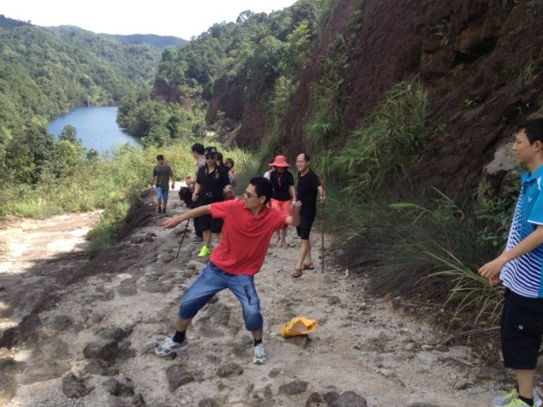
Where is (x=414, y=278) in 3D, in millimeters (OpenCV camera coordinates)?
(1529, 794, 5048)

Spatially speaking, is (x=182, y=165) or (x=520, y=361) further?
(x=182, y=165)

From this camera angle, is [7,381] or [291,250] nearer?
[7,381]

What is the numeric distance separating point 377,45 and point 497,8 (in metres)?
3.30

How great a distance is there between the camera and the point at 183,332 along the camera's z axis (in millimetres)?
4231

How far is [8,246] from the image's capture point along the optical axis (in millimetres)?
12901

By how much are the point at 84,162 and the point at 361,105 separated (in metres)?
23.8

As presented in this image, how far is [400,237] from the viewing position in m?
5.78

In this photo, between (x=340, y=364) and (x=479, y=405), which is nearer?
(x=479, y=405)

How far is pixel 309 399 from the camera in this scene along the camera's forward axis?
129 inches

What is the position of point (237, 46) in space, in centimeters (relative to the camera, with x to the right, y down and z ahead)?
(-471, -2204, 6747)

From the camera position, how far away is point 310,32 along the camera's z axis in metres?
17.8

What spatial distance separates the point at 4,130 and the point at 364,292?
5568 centimetres

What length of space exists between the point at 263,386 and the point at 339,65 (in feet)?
30.4

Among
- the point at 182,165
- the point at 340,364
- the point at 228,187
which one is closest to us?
the point at 340,364

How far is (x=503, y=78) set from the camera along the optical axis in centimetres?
633

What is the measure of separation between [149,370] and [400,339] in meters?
2.20

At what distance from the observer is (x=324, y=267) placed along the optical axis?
653 cm

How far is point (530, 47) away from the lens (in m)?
5.98

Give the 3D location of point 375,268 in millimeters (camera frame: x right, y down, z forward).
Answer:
(1299, 812, 5921)

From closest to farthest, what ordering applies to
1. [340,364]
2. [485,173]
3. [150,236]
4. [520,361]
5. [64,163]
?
[520,361] → [340,364] → [485,173] → [150,236] → [64,163]

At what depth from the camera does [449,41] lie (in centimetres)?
788

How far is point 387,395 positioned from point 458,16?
6607 mm
